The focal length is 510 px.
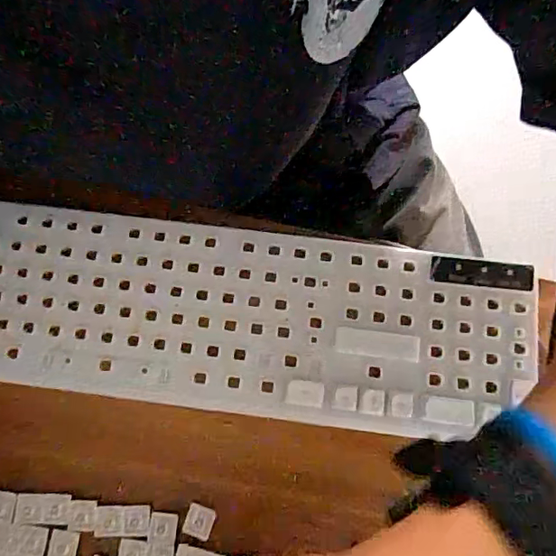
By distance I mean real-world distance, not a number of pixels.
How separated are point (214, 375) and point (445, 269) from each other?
180 millimetres

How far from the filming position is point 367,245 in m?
0.374

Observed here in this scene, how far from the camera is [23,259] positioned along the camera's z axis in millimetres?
371

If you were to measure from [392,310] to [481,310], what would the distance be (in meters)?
0.064

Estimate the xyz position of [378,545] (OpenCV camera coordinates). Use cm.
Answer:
(3.9, 10.2, 20.5)

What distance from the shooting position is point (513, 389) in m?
0.355

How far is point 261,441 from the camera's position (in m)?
0.372

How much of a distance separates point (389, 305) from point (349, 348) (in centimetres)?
4.2

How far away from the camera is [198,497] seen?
0.348 meters

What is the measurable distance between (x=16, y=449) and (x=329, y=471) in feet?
0.711

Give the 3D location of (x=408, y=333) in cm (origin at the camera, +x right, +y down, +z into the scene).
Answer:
(9.2, 3.8, 36.2)

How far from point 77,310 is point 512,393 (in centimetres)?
30.8

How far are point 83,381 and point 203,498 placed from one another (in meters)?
0.113

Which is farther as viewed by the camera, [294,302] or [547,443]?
[294,302]

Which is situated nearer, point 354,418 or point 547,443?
point 547,443

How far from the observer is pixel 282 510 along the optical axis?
355mm

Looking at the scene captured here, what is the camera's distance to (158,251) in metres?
0.372

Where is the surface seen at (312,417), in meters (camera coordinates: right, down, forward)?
(0.024, 0.093, 0.351)

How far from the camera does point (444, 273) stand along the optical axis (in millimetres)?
367

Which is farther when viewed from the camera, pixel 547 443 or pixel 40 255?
pixel 40 255

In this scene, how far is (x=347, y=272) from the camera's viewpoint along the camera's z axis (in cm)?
36.9
